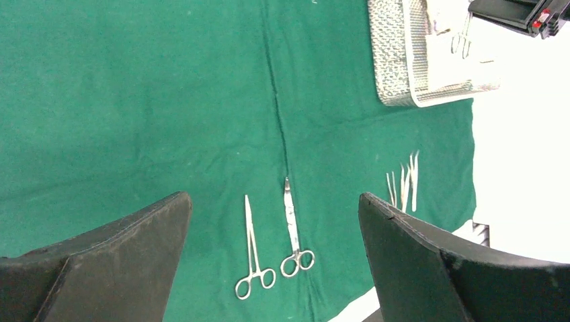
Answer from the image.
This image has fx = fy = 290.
How far is the cloth located at (x=204, y=97) from my fingertips?
about 8.0 inches
